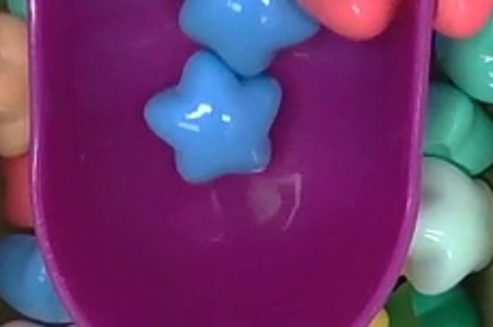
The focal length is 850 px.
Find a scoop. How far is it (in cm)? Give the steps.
Location: (220, 291)
Opposite edges: (52, 275), (397, 275)
Size in pixels = 397 - 52 = 345 px
True size ≈ 5.2 cm
Depth = focal length × true size / size in pixels = 850 × 5.2 / 345 = 12.8 cm
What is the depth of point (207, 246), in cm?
14.1
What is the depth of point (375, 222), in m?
0.130
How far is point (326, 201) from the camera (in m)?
0.139
